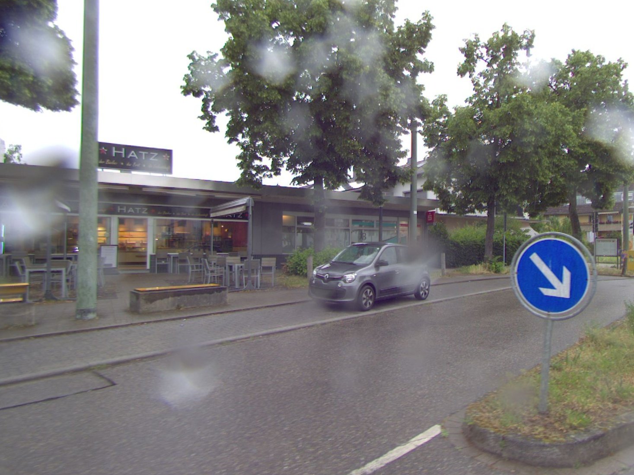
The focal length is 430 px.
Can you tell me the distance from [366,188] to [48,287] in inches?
465

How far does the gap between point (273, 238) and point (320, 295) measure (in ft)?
39.2

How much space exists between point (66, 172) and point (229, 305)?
1060 cm

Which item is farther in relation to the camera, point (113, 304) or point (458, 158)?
point (458, 158)

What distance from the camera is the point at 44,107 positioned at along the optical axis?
14.0 meters

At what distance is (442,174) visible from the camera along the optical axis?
75.4ft

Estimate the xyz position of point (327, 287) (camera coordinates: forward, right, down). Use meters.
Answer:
(9.91, 0.27, 1.11)

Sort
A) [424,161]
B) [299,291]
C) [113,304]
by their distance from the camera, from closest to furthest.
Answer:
[113,304] < [299,291] < [424,161]

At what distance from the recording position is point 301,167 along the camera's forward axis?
51.9 ft

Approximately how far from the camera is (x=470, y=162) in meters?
23.2

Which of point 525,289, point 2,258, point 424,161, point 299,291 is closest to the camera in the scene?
point 525,289

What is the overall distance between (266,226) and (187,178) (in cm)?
464

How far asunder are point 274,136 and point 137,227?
10638 mm

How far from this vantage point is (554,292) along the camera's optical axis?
10.7 feet

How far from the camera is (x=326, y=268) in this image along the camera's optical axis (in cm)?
1006

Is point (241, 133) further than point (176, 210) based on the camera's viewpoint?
No

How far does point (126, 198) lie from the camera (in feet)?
61.3

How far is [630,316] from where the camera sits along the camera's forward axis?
6687mm

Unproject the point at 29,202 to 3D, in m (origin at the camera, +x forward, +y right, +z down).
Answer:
(17.23, -11.00, -1.31)

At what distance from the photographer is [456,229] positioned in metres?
29.2

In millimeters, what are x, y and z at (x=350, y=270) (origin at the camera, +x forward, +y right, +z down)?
(9934, 788, 737)

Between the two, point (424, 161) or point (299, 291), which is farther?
point (424, 161)

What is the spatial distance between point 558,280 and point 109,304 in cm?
918
